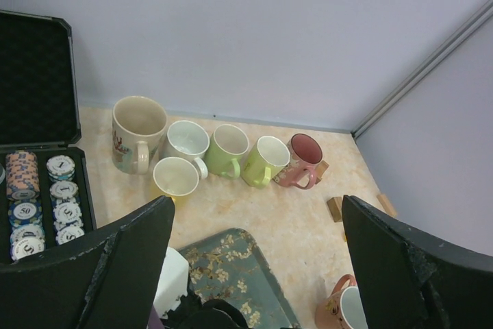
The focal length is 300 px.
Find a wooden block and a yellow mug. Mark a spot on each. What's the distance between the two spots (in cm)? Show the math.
Wooden block: pixel (333, 209), depth ≈ 77.8 cm
Yellow mug: pixel (176, 176), depth ≈ 54.9 cm
Offset in the image plane ≈ 36.4 cm
Depth offset = 77.8 - 54.9 = 22.9 cm
Total distance = sqrt(offset in the image plane^2 + depth offset^2) = sqrt(36.4^2 + 22.9^2) = 43.0 cm
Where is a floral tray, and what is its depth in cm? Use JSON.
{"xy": [231, 273], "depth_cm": 56.8}
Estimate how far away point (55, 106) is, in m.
0.506
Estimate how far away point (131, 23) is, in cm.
54.8
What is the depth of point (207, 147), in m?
0.604
